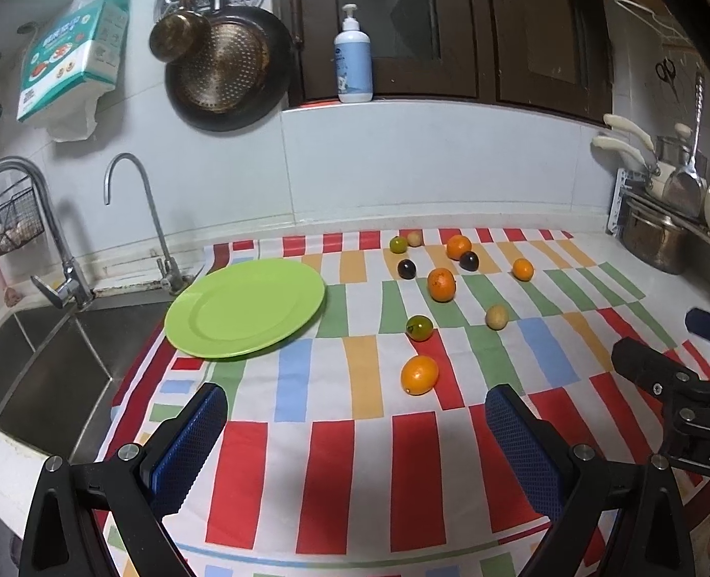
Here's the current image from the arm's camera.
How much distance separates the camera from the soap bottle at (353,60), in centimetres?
41.9
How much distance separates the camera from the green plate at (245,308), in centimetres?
40.3
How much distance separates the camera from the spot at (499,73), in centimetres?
47.6
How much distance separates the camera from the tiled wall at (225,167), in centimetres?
49.5
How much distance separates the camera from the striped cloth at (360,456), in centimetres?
22.1
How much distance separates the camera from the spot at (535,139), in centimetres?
48.9
